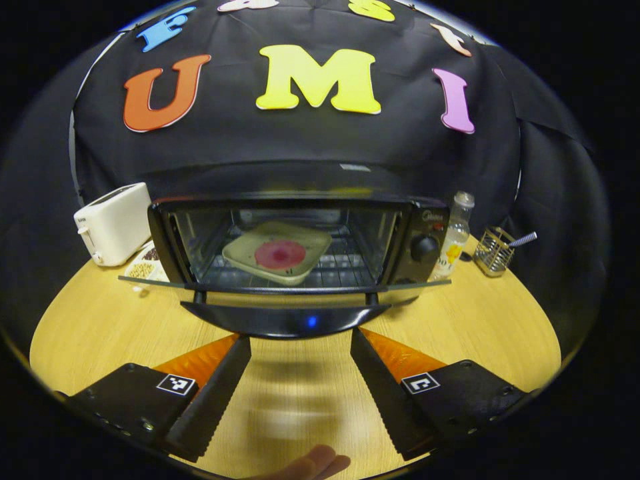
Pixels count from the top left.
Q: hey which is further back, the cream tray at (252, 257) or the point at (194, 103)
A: The point at (194, 103), by depth.
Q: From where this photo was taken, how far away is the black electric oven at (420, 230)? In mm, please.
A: Roughly 207 mm from the viewpoint.
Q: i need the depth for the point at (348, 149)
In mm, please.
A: Roughly 518 mm from the viewpoint.
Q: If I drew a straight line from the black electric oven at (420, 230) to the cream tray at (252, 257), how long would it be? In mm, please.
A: It's about 230 mm.
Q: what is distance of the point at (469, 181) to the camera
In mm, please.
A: I'd estimate 577 mm.
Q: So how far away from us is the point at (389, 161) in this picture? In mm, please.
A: The depth is 546 mm.
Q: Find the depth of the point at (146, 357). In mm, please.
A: 175 mm from the camera.
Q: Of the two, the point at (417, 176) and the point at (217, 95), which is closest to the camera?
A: Pretty sure it's the point at (217, 95).
